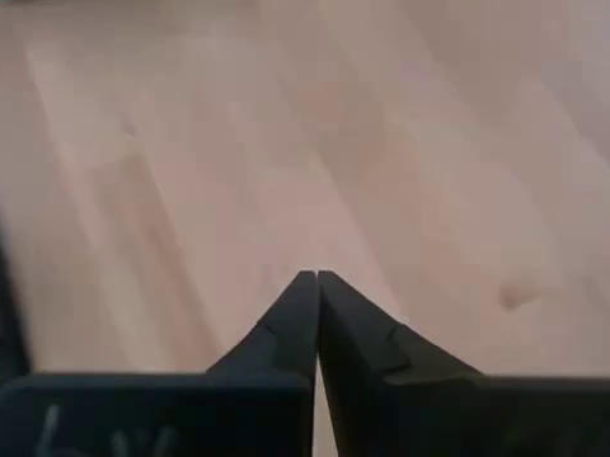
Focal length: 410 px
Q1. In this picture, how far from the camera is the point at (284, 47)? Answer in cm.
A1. 26.4 centimetres

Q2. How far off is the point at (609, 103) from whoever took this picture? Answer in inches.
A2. 9.9 inches

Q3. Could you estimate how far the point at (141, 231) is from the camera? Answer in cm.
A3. 22.9 centimetres

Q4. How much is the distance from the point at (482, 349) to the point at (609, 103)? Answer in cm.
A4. 16.4 centimetres

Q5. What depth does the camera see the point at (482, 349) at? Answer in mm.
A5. 211 millimetres

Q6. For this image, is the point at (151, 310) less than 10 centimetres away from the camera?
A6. nope

